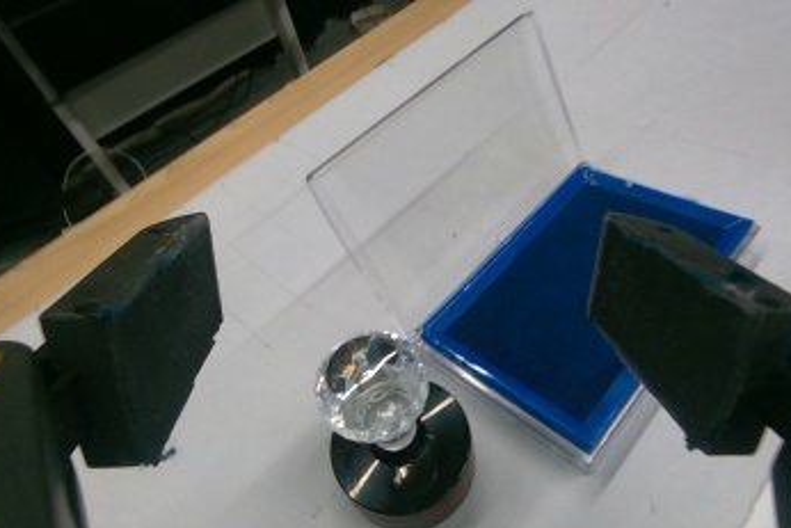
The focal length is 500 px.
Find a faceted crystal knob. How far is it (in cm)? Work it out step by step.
Pixel: (371, 382)
Edges: (318, 373), (424, 400)
Size in the image = sqrt((424 - 318)^2 + (400 - 373)^2) = 109 px
True size ≈ 3.2 cm
Depth = focal length * true size / size in the image = 500 * 3.2 / 109 = 14.7 cm
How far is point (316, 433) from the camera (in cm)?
21.6
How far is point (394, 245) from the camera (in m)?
0.22
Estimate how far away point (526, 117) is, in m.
0.24
